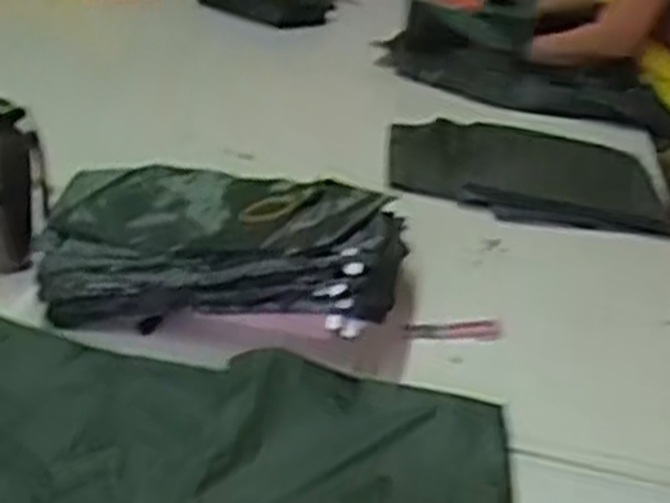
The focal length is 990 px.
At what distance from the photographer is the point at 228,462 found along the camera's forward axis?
0.723 m

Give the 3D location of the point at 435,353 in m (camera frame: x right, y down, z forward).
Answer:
(0.094, 0.095, 0.936)

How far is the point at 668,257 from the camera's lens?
1.211m

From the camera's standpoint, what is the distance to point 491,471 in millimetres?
748

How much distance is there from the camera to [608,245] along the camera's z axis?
4.051 ft

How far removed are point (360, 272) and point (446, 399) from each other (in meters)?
0.126

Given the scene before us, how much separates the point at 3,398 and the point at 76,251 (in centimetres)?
19.7

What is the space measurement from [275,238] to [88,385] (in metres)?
0.280

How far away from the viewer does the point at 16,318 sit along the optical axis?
85.9cm

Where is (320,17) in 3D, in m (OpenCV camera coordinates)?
(-0.031, -0.511, 2.169)

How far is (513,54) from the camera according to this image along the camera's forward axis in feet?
6.494

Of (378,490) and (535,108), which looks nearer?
(378,490)

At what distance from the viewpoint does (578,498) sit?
79.3cm

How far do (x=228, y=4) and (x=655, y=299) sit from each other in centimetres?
144.4

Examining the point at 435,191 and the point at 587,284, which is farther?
the point at 435,191

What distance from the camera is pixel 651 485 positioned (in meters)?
0.782

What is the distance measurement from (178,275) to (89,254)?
0.109 metres

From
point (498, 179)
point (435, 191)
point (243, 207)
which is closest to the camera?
point (243, 207)

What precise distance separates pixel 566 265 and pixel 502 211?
0.463 feet

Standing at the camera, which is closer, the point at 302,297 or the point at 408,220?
the point at 302,297

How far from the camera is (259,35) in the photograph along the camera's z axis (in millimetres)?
2163

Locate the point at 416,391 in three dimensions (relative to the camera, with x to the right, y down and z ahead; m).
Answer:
(0.066, 0.114, 0.812)

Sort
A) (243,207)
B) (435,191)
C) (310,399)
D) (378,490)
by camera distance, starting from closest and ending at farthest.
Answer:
1. (378,490)
2. (310,399)
3. (243,207)
4. (435,191)
